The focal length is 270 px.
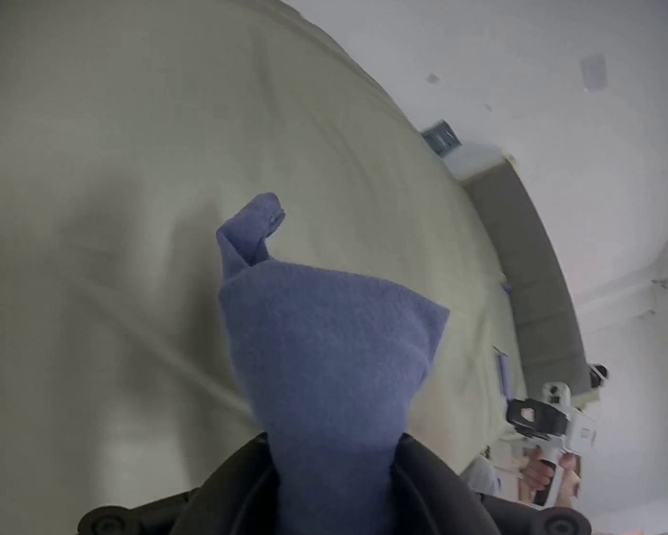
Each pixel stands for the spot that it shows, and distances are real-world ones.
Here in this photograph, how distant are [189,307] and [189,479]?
93 mm

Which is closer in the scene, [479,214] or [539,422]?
[539,422]

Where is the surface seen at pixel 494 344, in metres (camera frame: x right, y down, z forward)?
(0.473, 0.213, 0.690)

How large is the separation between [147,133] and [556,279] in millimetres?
1269

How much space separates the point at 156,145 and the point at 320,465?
0.207 metres

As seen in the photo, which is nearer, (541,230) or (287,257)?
(287,257)

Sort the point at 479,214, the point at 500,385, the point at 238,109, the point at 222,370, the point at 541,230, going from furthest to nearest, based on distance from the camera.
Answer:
1. the point at 479,214
2. the point at 541,230
3. the point at 500,385
4. the point at 238,109
5. the point at 222,370

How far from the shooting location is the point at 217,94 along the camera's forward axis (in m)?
0.212

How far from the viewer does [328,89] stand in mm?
420

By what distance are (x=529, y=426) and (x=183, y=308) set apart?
405 mm

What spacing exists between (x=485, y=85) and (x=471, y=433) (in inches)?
49.93

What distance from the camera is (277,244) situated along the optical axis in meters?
0.203

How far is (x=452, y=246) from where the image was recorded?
62.0 cm

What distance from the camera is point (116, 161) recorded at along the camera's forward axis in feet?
0.419

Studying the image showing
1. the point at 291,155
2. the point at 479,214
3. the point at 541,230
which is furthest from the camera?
the point at 479,214

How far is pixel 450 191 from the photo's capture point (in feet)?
2.979

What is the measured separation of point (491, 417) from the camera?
496 mm

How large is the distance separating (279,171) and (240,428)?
0.678 feet

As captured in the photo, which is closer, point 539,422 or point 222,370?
point 222,370

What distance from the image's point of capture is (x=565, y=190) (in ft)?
4.611

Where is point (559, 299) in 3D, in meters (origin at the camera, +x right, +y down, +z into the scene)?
(0.902, 0.096, 0.844)

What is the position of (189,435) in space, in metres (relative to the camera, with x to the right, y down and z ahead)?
(-0.074, 0.083, 0.108)

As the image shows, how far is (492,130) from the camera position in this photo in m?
1.111
